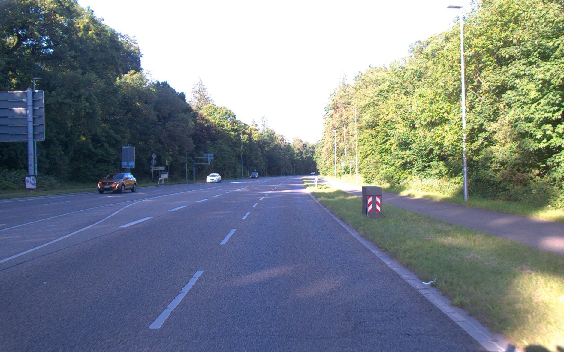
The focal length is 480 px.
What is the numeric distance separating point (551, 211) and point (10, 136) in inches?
1232

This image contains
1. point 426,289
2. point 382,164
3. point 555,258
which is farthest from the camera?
point 382,164

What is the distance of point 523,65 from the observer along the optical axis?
55.7 ft

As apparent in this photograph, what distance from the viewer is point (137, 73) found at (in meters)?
61.4

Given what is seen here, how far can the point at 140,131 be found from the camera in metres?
72.8

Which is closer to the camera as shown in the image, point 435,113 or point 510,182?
point 510,182

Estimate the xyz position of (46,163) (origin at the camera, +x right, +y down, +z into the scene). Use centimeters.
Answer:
(-1982, -96, 4088)

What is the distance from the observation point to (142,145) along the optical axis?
2737 inches

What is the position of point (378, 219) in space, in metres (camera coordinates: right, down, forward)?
(3.01, 1.31, 15.14)

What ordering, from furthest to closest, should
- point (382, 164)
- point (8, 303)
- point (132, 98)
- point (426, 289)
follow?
1. point (132, 98)
2. point (382, 164)
3. point (426, 289)
4. point (8, 303)

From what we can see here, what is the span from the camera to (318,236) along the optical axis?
1226cm

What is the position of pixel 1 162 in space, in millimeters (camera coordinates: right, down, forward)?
(-22669, -1016, 39439)

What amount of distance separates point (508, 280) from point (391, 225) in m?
6.96

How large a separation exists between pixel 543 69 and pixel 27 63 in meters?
38.5

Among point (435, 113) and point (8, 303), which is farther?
point (435, 113)

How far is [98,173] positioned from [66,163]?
11.1 ft

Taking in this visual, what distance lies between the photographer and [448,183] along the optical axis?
26884 millimetres

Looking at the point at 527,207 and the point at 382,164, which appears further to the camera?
the point at 382,164

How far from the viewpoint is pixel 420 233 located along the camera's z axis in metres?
12.1

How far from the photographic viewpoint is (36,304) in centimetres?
577

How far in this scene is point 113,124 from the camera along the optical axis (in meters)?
56.6

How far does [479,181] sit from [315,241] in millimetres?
15763

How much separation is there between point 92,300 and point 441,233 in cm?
876
